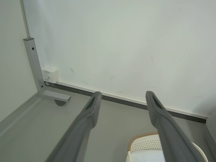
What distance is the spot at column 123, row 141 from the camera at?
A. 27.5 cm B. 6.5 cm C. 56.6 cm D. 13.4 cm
C
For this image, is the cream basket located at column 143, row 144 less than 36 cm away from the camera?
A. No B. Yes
A
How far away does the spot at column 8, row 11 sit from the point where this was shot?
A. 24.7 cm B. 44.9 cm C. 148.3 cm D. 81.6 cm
B
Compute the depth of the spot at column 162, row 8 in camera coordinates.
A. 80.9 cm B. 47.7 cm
B
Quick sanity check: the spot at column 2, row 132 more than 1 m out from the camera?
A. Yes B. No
B
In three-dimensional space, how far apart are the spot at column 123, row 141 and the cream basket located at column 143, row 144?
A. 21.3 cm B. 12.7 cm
B
